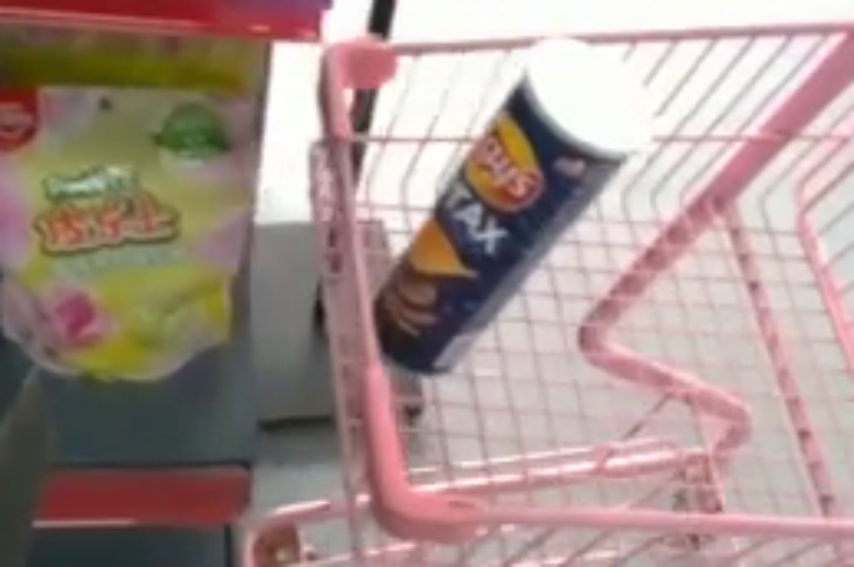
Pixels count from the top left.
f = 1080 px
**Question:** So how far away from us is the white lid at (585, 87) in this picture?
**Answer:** 48.6 centimetres

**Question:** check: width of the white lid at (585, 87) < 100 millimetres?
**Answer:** yes

